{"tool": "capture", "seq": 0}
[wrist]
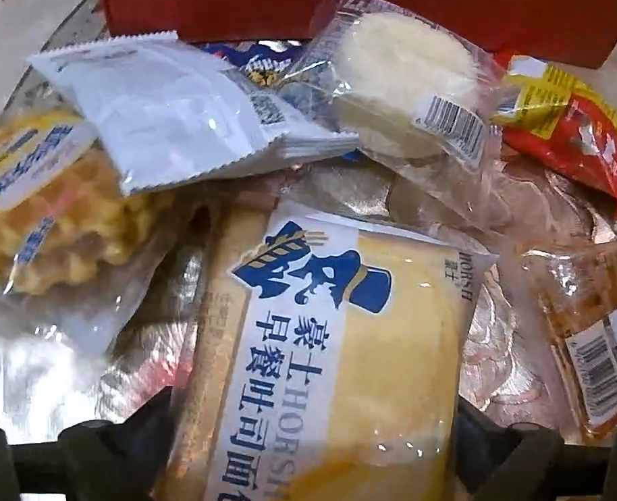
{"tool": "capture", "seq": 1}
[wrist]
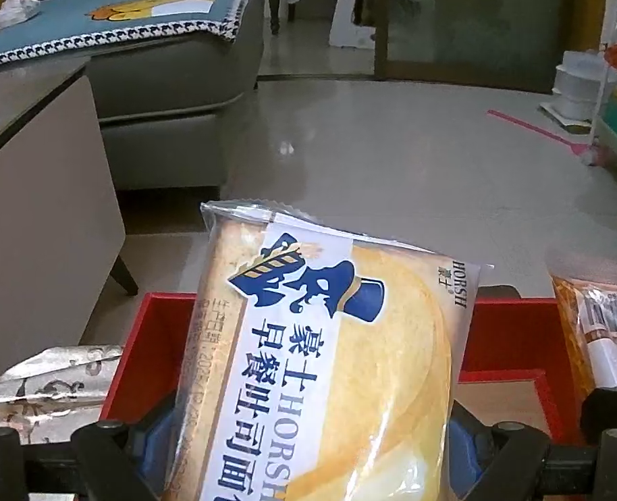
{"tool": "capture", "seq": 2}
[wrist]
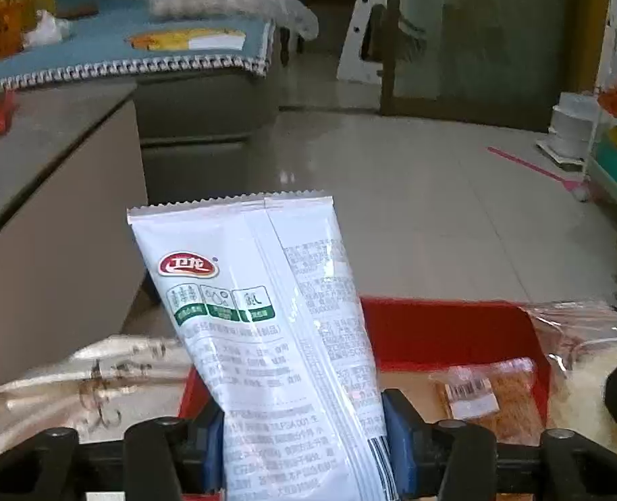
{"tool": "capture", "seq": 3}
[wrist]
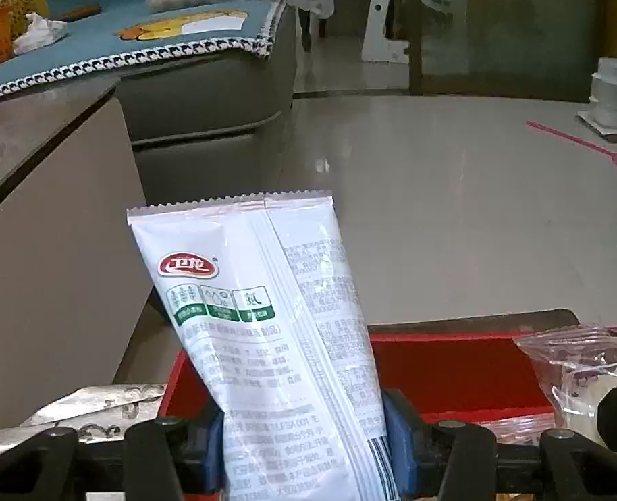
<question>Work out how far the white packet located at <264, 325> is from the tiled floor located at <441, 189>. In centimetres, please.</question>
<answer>Roughly 102.0cm</answer>
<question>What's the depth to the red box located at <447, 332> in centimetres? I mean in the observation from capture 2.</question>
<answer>Roughly 38.2cm</answer>
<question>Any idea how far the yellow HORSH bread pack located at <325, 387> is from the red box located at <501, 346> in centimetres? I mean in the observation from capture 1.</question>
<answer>Roughly 22.5cm</answer>
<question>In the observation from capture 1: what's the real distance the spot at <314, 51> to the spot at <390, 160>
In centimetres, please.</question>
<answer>Roughly 104.2cm</answer>
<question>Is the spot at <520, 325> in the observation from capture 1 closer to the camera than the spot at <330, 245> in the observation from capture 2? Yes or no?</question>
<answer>No</answer>
